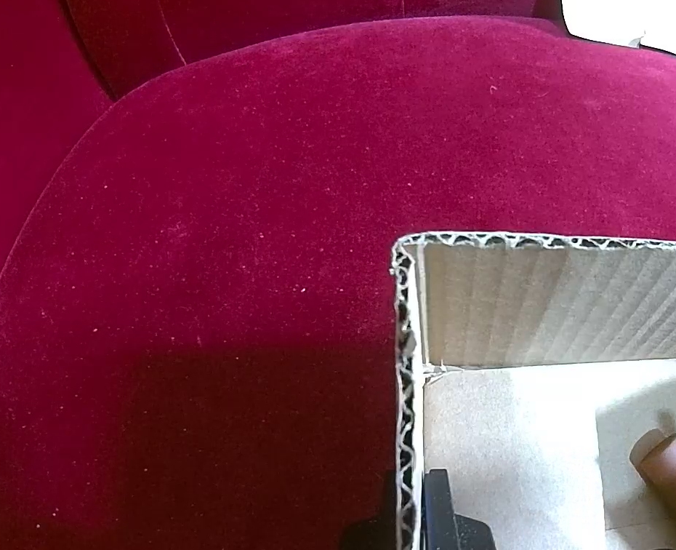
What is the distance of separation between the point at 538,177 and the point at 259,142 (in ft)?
0.449

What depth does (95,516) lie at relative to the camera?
0.135 m

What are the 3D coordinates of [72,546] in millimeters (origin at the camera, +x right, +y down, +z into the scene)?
(-111, 97, 130)

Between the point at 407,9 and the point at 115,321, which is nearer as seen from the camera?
the point at 115,321

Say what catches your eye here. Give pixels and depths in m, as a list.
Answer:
- box [638, 295]: 0.090 m

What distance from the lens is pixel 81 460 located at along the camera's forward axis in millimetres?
149

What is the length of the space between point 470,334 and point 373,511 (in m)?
0.060

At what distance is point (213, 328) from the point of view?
16.7cm

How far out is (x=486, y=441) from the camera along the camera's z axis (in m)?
0.120

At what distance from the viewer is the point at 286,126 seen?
228mm

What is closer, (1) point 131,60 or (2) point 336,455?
(2) point 336,455

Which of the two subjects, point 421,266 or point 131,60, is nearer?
point 421,266

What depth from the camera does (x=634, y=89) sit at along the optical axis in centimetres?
20.3

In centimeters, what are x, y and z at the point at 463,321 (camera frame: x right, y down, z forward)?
(3.1, 1.1, 10.9)

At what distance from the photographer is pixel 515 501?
0.358ft

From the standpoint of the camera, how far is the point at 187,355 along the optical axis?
16.3cm

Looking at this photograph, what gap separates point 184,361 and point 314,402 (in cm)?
5.6

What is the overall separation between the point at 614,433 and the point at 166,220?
209mm
